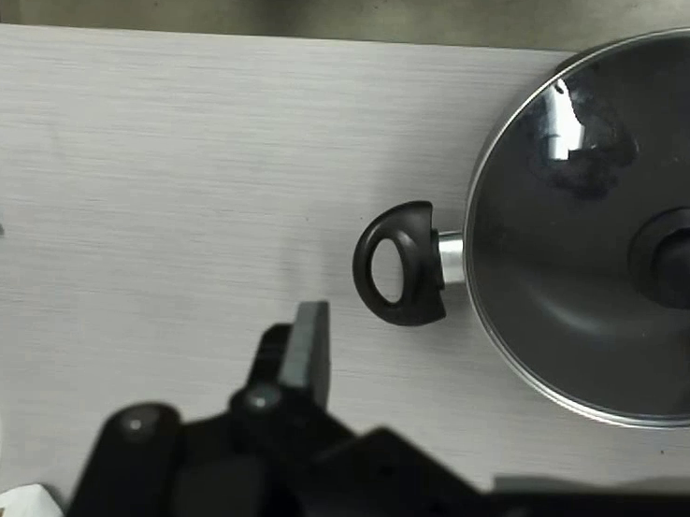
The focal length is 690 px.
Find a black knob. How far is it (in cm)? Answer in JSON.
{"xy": [685, 259], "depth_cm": 37.0}
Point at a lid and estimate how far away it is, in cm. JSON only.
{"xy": [685, 186], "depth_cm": 39.3}
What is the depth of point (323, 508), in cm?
9.6
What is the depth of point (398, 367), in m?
0.576
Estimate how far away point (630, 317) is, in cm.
44.3
